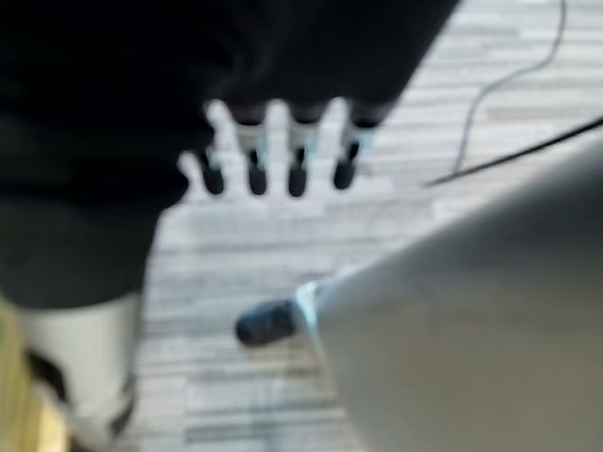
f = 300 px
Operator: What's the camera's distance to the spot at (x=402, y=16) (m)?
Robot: 0.066 meters
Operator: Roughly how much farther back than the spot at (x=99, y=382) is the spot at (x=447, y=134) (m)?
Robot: 0.536 meters
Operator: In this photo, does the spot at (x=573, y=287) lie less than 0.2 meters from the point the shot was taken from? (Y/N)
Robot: Y
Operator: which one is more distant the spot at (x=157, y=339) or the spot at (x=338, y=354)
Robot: the spot at (x=157, y=339)
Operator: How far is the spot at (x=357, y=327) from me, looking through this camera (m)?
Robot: 0.163 meters
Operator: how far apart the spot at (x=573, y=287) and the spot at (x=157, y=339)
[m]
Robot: 0.574 meters
